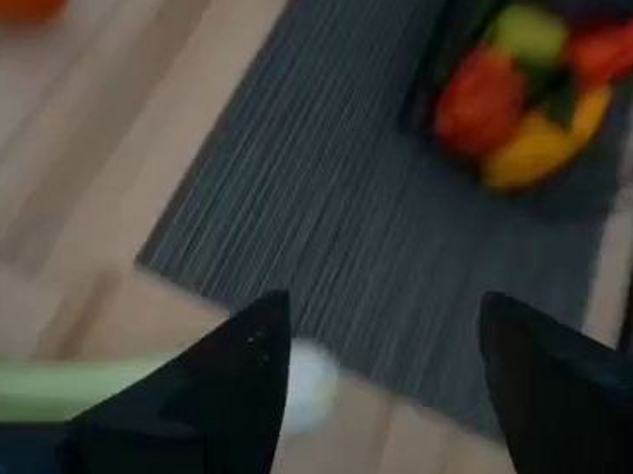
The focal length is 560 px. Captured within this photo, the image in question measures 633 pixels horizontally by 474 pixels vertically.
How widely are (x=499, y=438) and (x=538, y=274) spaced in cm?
14.3

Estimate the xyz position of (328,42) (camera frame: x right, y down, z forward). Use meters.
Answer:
(0.010, -0.155, 0.442)

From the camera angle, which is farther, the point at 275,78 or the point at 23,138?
the point at 275,78

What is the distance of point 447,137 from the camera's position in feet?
1.431

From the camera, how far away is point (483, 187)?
473 mm

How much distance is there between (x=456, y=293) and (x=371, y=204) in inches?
3.92

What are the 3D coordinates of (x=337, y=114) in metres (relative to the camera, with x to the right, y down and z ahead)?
(0.016, -0.095, 0.431)

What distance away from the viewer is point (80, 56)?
365mm

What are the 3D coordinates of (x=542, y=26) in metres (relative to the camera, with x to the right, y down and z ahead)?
(0.182, -0.170, 0.437)

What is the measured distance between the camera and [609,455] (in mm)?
66

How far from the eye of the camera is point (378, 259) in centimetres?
42.0

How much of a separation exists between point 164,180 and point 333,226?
123 mm

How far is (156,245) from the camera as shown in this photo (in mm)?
360

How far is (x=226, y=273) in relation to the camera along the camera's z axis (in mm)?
374

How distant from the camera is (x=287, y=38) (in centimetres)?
42.7

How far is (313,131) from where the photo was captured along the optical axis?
1.378 feet

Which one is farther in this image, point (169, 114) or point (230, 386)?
point (169, 114)

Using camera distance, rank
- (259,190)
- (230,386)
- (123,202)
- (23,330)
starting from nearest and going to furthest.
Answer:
(230,386) → (23,330) → (123,202) → (259,190)

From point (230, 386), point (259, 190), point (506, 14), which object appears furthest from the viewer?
point (506, 14)

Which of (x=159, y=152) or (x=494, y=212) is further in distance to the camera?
(x=494, y=212)

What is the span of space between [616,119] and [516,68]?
20.3cm

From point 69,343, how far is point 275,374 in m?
0.281

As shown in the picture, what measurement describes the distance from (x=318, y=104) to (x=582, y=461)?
380mm
